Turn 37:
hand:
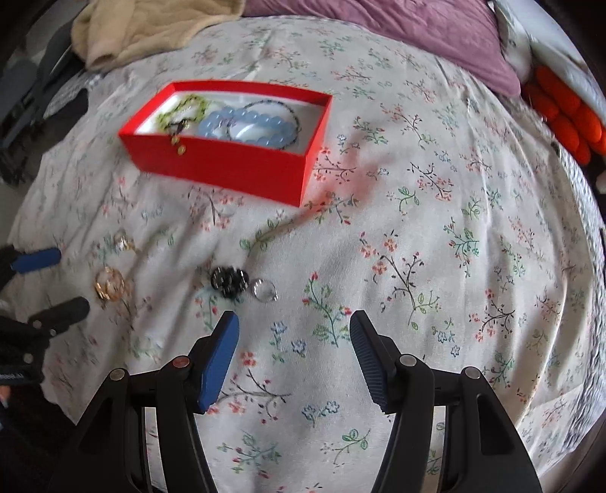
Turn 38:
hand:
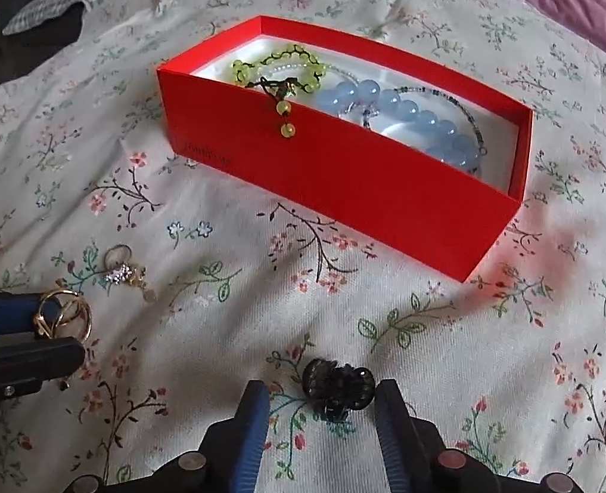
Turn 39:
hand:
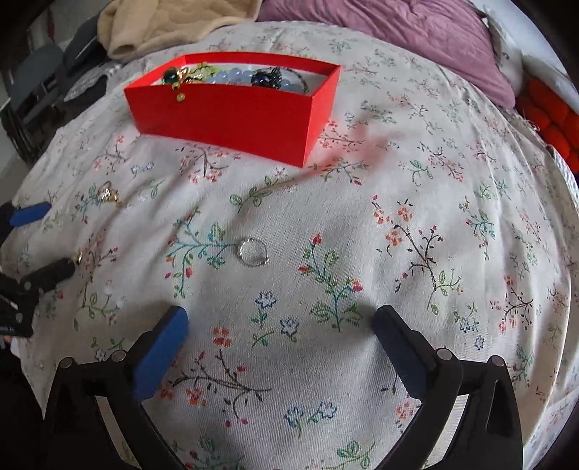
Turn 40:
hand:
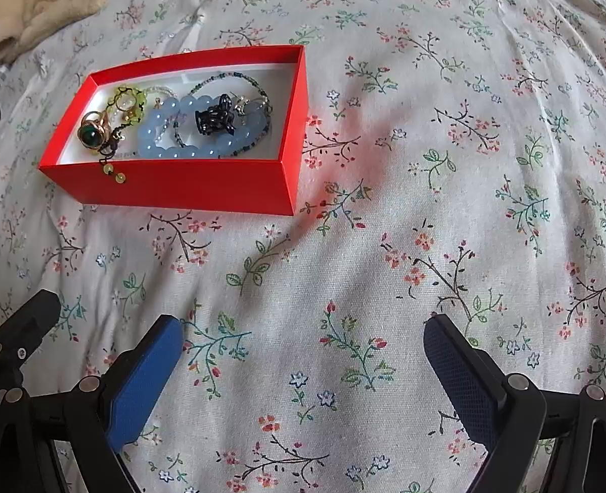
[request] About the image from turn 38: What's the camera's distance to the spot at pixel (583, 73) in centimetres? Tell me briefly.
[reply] Depth: 28.0 cm.
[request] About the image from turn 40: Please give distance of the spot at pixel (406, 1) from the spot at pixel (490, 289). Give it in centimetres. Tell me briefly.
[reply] approx 29.4 cm
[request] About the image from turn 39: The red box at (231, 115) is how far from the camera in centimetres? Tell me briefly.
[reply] Somewhere near 13.2 cm.
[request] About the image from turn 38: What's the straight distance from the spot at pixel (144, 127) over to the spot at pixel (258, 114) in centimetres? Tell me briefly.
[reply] approx 10.7 cm
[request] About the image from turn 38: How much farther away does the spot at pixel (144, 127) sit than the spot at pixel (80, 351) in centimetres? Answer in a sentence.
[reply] It's 8.8 cm deeper.
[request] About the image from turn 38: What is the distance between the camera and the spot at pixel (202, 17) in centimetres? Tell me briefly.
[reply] Estimated at 35.7 cm.
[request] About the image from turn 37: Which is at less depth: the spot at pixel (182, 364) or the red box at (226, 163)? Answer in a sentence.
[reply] The spot at pixel (182, 364) is nearer.
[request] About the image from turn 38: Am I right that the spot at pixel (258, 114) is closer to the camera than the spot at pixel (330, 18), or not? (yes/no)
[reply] Yes
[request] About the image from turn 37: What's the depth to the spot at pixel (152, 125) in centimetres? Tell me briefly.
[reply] About 17.3 cm from the camera.
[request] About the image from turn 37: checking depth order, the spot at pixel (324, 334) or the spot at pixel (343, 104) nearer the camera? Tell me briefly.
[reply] Looks like the spot at pixel (324, 334).
